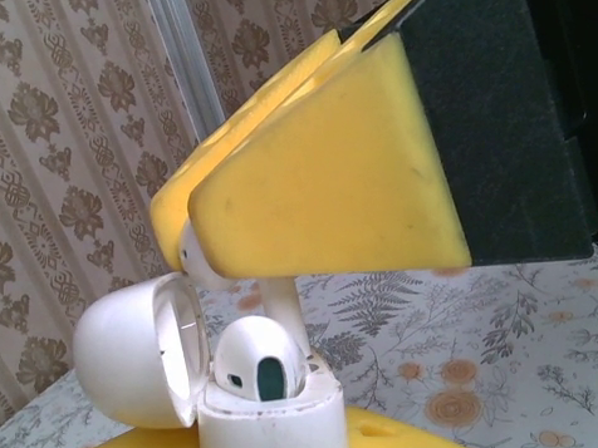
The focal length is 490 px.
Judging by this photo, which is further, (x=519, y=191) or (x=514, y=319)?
(x=514, y=319)

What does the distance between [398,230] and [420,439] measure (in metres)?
0.033

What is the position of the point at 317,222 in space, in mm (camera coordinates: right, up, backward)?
(3, 0, -72)

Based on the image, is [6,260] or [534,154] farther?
[6,260]

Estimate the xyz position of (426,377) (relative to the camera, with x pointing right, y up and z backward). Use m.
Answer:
(0.103, -0.125, -0.398)

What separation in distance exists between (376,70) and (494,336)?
40.3 centimetres

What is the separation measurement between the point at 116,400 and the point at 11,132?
1.955 ft

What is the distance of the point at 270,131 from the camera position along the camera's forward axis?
2.81 inches

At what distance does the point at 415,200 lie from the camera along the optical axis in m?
0.070

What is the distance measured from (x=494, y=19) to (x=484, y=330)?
1.305ft

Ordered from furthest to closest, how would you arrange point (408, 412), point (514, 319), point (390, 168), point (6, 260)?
point (6, 260), point (514, 319), point (408, 412), point (390, 168)

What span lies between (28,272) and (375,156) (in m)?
0.593

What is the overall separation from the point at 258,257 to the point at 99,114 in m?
0.670

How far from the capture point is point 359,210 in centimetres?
7.1

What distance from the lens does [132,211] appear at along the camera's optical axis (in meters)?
0.701

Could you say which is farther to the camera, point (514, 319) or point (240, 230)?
point (514, 319)

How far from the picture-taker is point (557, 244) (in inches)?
3.29

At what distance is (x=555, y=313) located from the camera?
1.407 ft

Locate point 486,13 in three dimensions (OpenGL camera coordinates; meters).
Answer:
(0.028, 0.032, -0.077)

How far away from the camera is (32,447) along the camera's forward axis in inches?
17.61

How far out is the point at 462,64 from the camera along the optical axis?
7.4 centimetres

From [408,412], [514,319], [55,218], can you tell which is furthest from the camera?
[55,218]

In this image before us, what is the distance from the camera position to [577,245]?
0.284 feet
